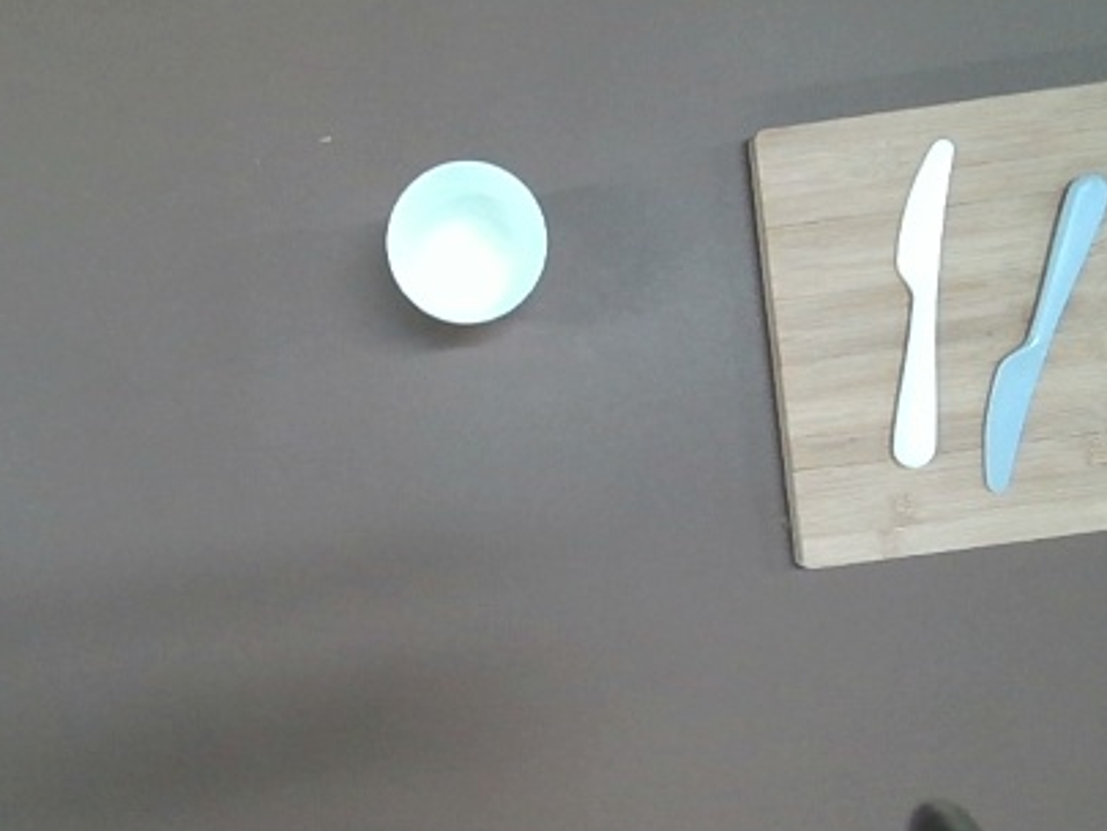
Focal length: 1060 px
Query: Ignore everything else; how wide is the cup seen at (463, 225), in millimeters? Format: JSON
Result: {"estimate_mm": 81}
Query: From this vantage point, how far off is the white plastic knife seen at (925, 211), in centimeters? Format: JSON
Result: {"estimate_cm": 55.9}
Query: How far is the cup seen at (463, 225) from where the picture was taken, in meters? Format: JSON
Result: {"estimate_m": 0.562}
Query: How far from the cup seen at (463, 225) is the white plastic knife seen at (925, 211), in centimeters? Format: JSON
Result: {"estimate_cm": 24.5}
